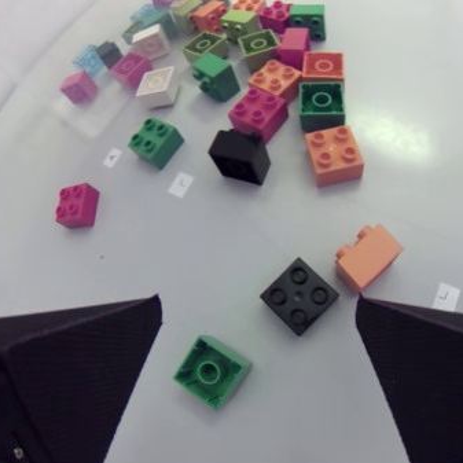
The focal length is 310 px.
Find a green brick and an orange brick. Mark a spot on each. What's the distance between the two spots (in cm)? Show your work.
Green brick: pixel (212, 371), depth ≈ 16.3 cm
Orange brick: pixel (366, 257), depth ≈ 15.1 cm
Difference in the image plane ≈ 10.6 cm
Depth difference = 16.3 - 15.1 = 1.2 cm
Total distance = sqrt(difference in the image plane^2 + depth difference^2) = sqrt(10.6^2 + 1.2^2) = 10.7 cm
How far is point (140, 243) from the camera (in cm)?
21.8
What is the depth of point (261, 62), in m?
0.242
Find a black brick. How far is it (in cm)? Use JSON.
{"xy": [300, 297], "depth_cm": 16.3}
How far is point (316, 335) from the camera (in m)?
0.172
